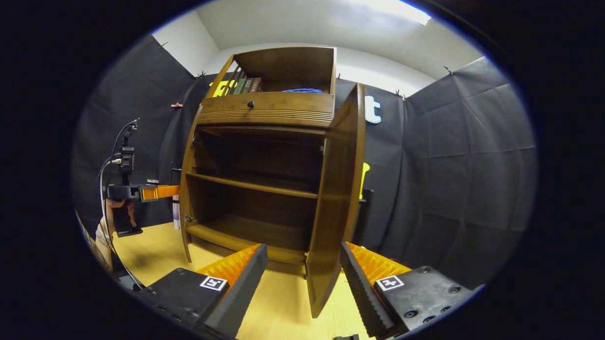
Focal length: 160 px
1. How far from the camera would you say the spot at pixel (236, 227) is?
Maybe 72.0 cm.
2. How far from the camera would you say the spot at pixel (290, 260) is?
Maybe 53.9 cm.
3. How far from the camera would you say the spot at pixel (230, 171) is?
Maybe 80.9 cm.
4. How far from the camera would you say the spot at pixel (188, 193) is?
Maybe 54.1 cm.
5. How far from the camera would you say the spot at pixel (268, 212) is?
Maybe 85.1 cm.
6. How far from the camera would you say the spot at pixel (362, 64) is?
Maybe 116.6 cm.
